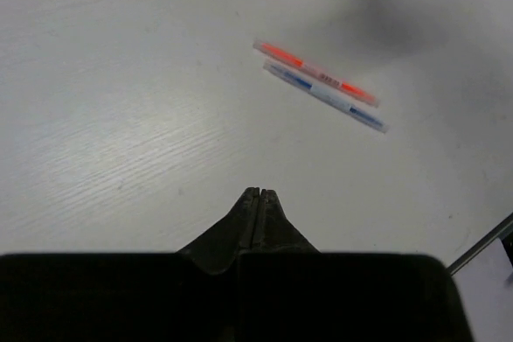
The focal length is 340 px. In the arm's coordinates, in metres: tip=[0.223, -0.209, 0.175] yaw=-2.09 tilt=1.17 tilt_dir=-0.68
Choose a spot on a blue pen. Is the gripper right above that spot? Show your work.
Blue pen: pixel (276, 69)
Spot straight below the gripper: (200, 222)
Offset right in the image ≈ 0.065 m
Offset up in the image ≈ 0.154 m
Image right, in the arm's axes = (cos(yaw), sin(yaw)) = (cos(-2.09), sin(-2.09)) = (-0.496, -0.868)
Image up, in the arm's axes = (-sin(yaw), cos(yaw)) = (0.868, -0.496)
Move = offset right · image right + offset up · image up = 0.065 · (-0.496, -0.868) + 0.154 · (0.868, -0.496) = (0.101, -0.133) m
New position = tip + move = (0.223, -0.209) + (0.101, -0.133) = (0.324, -0.342) m
Length of the move = √(0.101² + (-0.133)²) = 0.167 m
Lined up (within 0.02 m)? 0.167 ≥ 0.02, so no
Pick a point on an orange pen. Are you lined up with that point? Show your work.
Orange pen: pixel (271, 50)
Spot straight below the gripper: (200, 222)
Offset right in the image ≈ 0.058 m
Offset up in the image ≈ 0.173 m
Image right, in the arm's axes = (cos(yaw), sin(yaw)) = (cos(-2.09), sin(-2.09)) = (-0.496, -0.868)
Image up, in the arm's axes = (-sin(yaw), cos(yaw)) = (0.868, -0.496)
Move = offset right · image right + offset up · image up = 0.058 · (-0.496, -0.868) + 0.173 · (0.868, -0.496) = (0.121, -0.136) m
New position = tip + move = (0.223, -0.209) + (0.121, -0.136) = (0.344, -0.345) m
Length of the move = √(0.121² + (-0.136)²) = 0.182 m
Lined up (within 0.02 m)? 0.182 ≥ 0.02, so no
